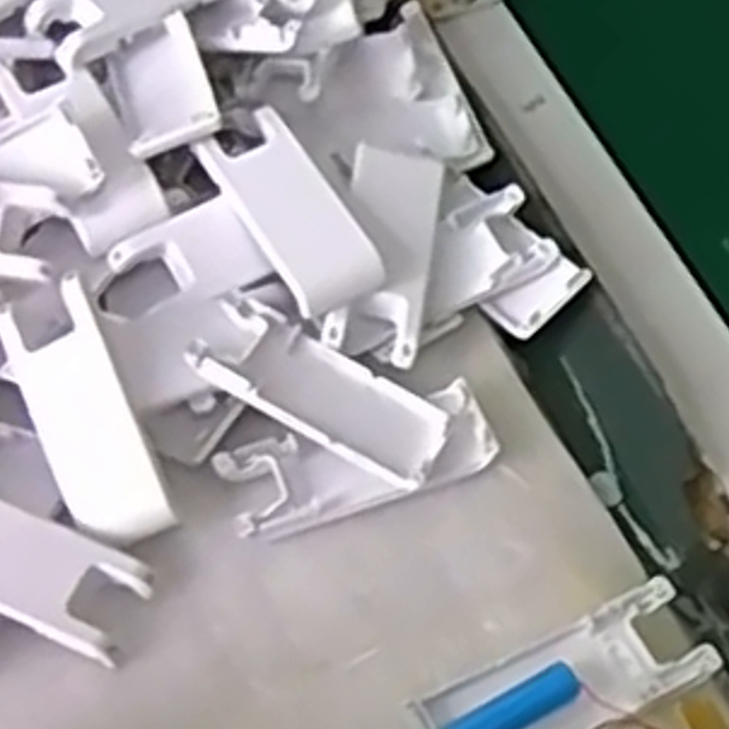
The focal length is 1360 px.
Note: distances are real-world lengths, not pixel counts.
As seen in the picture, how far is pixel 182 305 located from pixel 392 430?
0.101 m

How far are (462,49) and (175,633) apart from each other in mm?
330

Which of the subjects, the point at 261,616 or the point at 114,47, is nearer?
the point at 261,616

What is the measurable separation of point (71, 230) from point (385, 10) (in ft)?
0.651

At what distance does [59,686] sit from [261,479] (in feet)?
0.358

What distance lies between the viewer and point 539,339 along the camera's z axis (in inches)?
22.41

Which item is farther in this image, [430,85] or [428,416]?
[430,85]

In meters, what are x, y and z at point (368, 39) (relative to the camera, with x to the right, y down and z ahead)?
(0.002, -0.148, 0.638)

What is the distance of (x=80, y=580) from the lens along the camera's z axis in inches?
19.25

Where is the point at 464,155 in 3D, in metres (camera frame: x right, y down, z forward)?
(0.045, -0.093, 0.617)

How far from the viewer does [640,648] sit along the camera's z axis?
47.3 centimetres

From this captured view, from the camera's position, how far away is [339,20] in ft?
2.050

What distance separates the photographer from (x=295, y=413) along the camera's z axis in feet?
1.710

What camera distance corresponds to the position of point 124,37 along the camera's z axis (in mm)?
592

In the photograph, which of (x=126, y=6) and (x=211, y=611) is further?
(x=126, y=6)

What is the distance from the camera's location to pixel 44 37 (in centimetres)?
59.9

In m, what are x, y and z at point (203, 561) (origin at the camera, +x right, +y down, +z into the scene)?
(-0.060, 0.074, 0.508)

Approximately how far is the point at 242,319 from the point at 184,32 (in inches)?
5.57

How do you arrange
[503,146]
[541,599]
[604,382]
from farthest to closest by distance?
[503,146]
[604,382]
[541,599]

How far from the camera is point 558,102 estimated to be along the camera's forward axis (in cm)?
65.7

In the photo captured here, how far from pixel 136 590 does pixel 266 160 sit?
18.7 cm

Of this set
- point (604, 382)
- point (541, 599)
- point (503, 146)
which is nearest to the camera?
point (541, 599)

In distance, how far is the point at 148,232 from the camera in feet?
1.823
